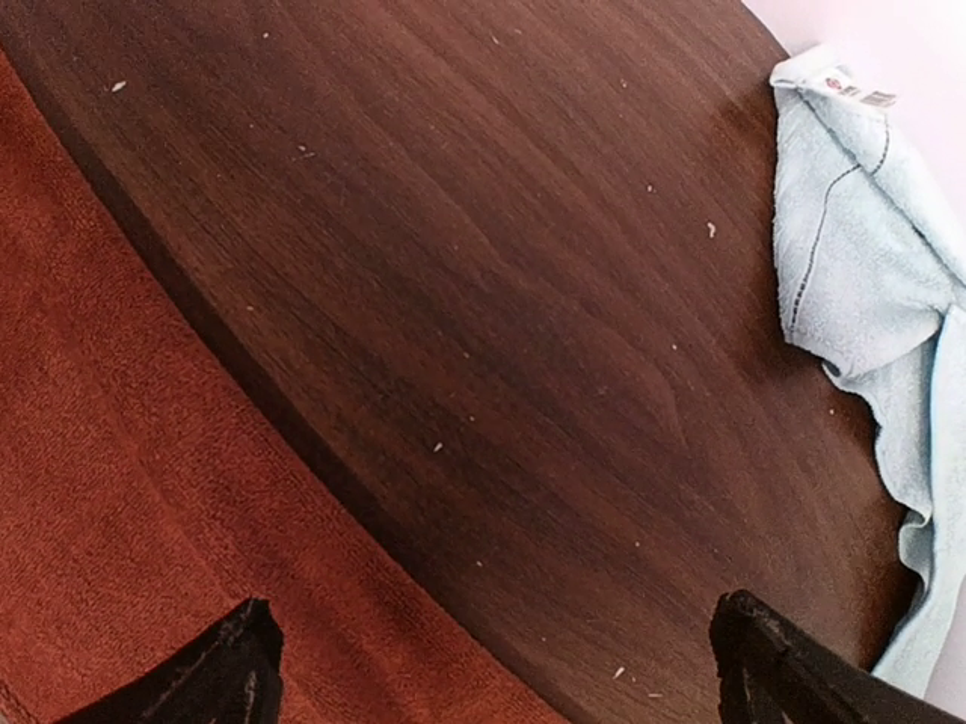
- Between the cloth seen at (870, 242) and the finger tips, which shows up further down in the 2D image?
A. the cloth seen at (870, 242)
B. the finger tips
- B.
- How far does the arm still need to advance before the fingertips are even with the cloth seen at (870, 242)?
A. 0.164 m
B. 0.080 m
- A.
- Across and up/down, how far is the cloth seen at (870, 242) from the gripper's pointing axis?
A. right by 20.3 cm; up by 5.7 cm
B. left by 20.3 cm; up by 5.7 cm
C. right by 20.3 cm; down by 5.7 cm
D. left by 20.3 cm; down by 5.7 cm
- A.
